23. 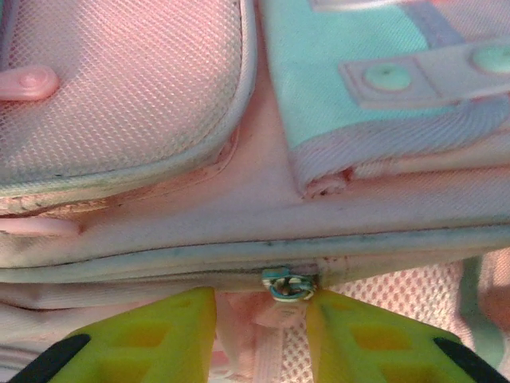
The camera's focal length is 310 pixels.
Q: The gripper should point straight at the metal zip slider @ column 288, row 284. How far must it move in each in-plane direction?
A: 0.3 inches right, then 0.5 inches up.
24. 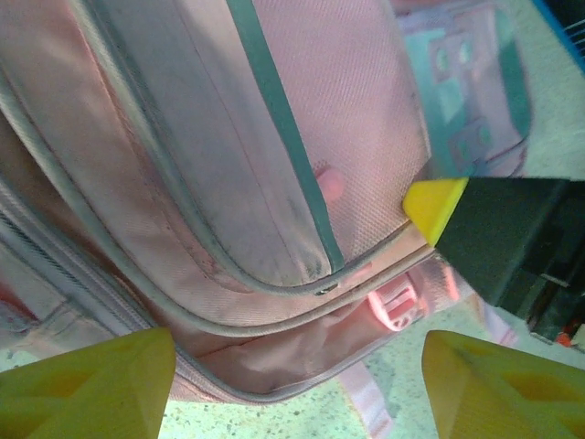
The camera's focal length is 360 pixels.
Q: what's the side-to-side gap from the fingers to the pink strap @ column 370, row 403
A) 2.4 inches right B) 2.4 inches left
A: A
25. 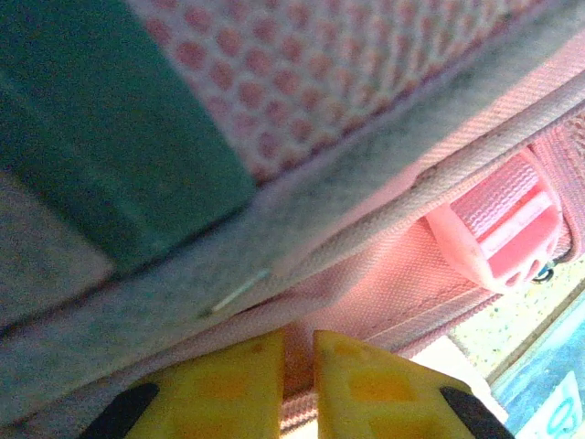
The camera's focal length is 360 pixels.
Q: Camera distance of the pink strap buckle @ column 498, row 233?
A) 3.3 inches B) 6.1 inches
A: A
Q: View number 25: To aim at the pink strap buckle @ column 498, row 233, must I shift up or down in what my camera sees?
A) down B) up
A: B
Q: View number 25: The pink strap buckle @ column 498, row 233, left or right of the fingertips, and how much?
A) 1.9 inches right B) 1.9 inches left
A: A
